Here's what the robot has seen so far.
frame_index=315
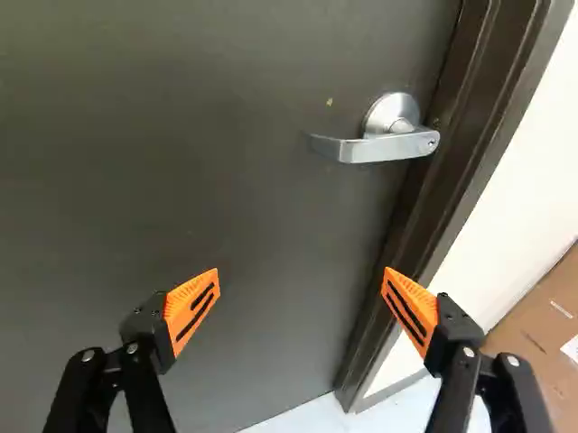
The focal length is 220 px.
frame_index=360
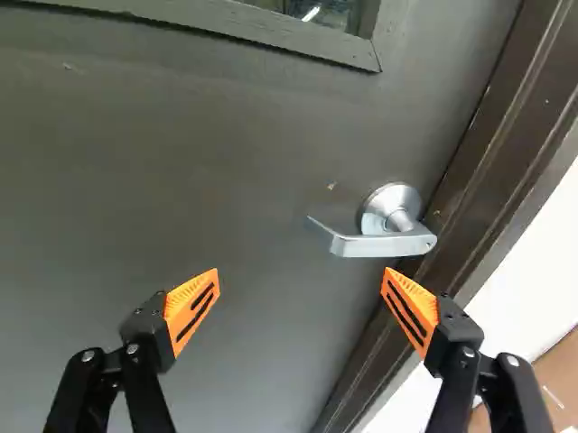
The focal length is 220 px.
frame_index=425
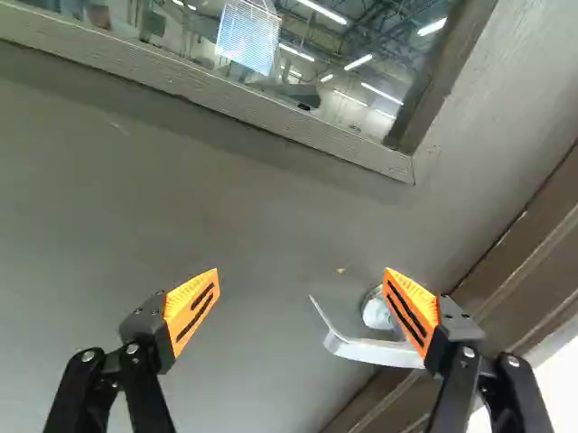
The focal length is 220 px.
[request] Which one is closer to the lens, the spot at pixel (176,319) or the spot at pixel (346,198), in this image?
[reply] the spot at pixel (176,319)
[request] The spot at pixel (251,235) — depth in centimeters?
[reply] about 20.7 centimeters
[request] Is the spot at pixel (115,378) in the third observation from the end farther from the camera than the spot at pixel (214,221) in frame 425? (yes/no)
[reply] no
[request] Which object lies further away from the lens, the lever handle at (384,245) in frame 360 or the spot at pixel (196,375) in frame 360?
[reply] the spot at pixel (196,375) in frame 360
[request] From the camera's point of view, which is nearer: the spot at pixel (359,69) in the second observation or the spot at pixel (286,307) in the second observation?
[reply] the spot at pixel (359,69) in the second observation
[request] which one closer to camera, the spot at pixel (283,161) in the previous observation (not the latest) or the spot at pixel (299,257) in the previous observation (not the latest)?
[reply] the spot at pixel (283,161) in the previous observation (not the latest)
